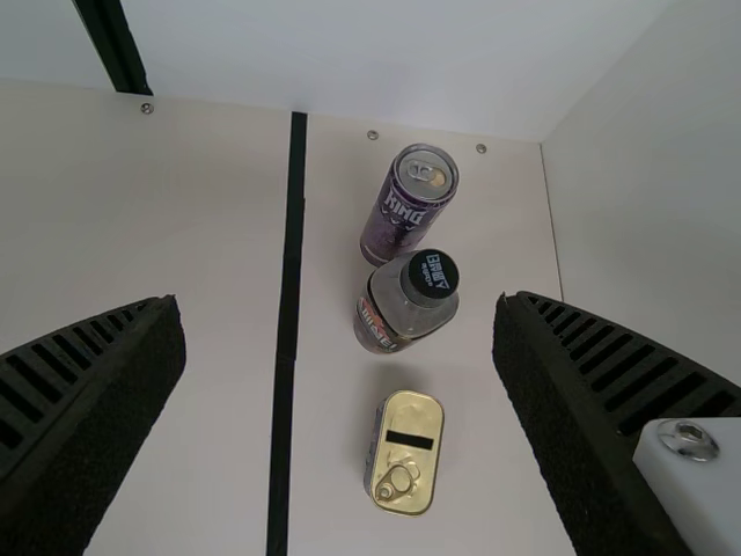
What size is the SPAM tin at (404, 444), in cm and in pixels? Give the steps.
Actual size: about 10.0 cm
Endpoints: (395, 512), (412, 391)
Size in the image = sqrt((412 - 395)^2 + (512 - 391)^2) = 122 px
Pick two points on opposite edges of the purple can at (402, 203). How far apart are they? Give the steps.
Actual size: about 5.4 cm
Endpoints: (381, 187), (431, 225)
Size in the image = sqrt((431 - 381)^2 + (225 - 187)^2) = 63 px
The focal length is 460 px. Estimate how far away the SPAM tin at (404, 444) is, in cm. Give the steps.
Depth = focal length * actual size / size in the image = 460 * 10.0 / 122 = 37.7 cm
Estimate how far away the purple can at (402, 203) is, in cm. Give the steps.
Depth = focal length * actual size / size in the image = 460 * 5.4 / 63 = 39.4 cm
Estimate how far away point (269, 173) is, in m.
0.507
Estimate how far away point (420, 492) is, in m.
0.386
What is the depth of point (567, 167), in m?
0.541
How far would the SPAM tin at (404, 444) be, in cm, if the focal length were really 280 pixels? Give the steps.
Depth = focal length * actual size / size in the image = 280 * 10.0 / 122 = 23.0 cm
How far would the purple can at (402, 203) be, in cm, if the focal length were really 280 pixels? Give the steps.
Depth = focal length * actual size / size in the image = 280 * 5.4 / 63 = 24.0 cm
